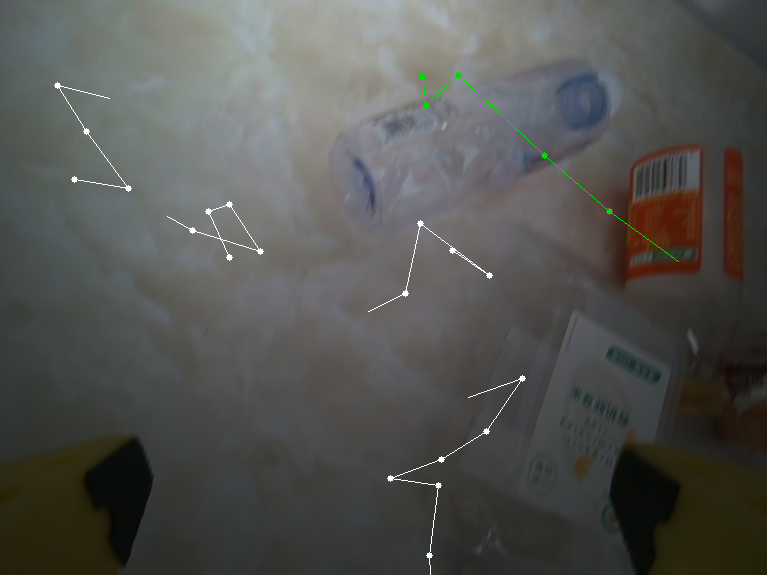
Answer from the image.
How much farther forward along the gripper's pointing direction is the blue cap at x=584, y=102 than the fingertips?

22.2 centimetres forward.

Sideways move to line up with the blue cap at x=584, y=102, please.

Should be 11.8 centimetres to the right.

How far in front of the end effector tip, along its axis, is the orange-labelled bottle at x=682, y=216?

Still 18.2 centimetres.

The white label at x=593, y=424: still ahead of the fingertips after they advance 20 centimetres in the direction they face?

No

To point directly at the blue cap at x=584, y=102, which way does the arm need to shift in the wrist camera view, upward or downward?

The gripper should go up.

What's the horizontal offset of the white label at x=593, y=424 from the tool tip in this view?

Just about 9.6 centimetres to the right.

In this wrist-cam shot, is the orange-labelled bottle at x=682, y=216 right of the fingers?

Yes

